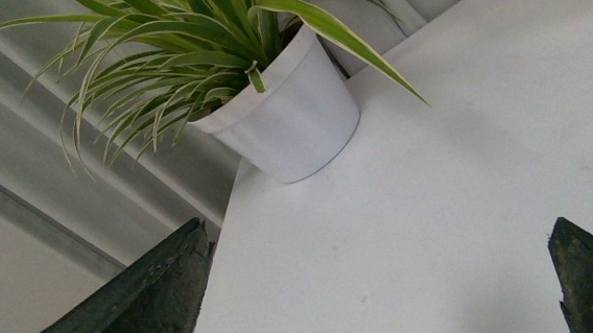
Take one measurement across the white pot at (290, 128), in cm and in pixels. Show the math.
Actual span ≈ 13.6 cm
Edge pixels: (244, 156), (337, 75)
Apparent span = √((337 - 244)² + (156 - 75)²) = 123 px
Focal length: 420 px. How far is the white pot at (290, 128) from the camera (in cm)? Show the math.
Distance from the camera = focal length · actual span / apparent span = 420 · 13.6 / 123 = 46.4 cm
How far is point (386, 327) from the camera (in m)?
0.28
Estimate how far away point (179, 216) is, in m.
0.67
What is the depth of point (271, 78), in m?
0.39
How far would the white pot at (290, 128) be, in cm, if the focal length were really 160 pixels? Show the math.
Distance from the camera = focal length · actual span / apparent span = 160 · 13.6 / 123 = 17.7 cm
